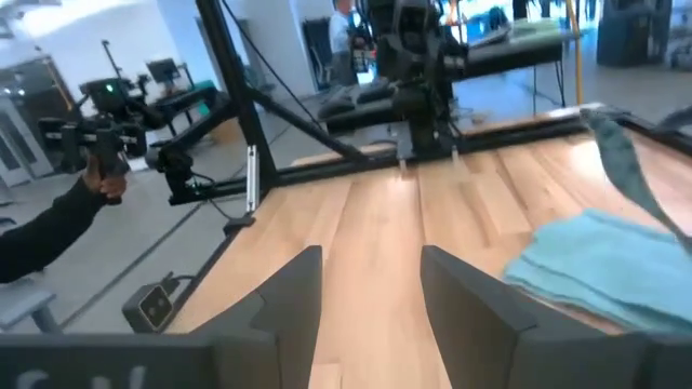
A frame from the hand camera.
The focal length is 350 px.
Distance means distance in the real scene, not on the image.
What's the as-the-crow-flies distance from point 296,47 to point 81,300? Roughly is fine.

around 4.38 m

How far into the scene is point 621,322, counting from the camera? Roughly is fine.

around 0.30 m

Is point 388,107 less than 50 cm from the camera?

no

